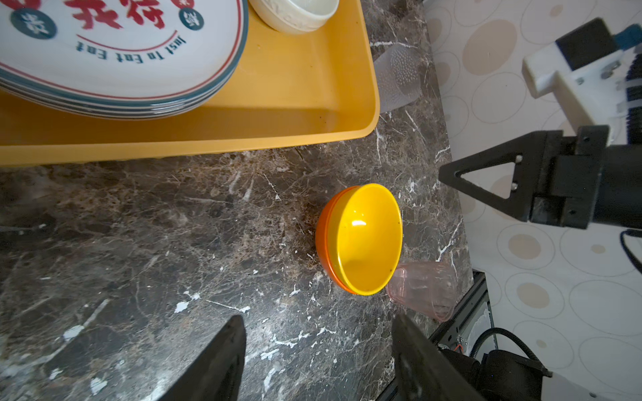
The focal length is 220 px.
Say the depth of the spot at pixel (405, 329). (Unit: centimetres)
Answer:
8.3 cm or so.
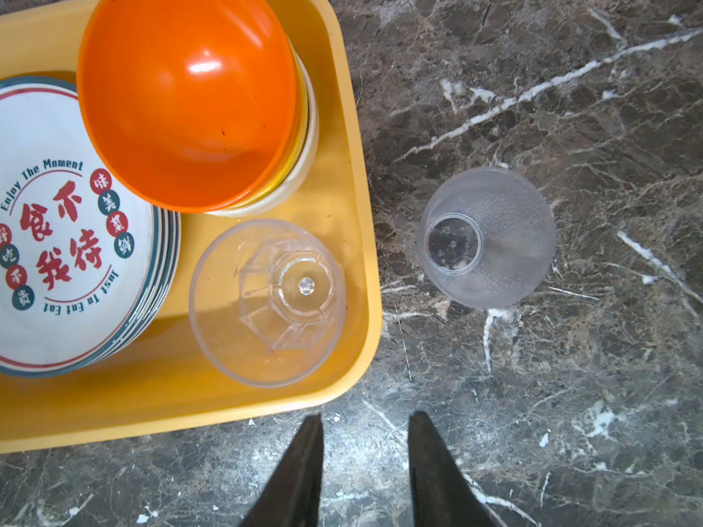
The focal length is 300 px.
Say the depth of the spot at pixel (73, 163). (Unit: centimetres)
Answer:
23.6 cm or so.
